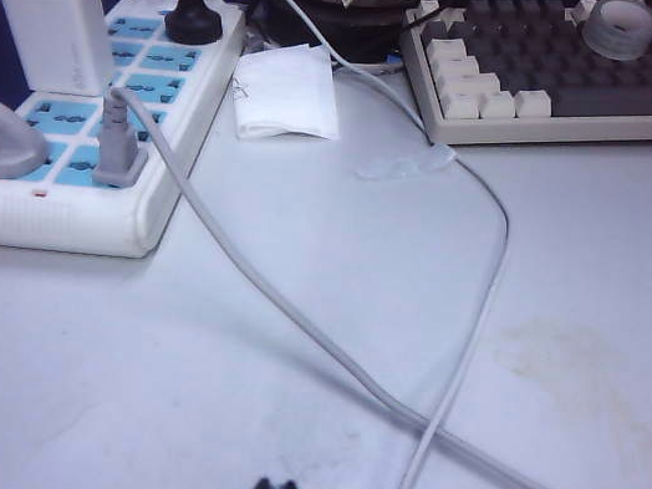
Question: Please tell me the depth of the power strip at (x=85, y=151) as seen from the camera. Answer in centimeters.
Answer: 29.9

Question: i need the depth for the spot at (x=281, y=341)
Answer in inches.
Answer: 10.1

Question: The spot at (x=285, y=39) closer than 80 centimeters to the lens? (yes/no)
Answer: Yes

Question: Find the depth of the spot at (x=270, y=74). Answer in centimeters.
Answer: 42.4

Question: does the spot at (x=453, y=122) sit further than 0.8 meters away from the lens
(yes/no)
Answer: No

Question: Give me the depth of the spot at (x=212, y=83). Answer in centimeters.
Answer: 37.7

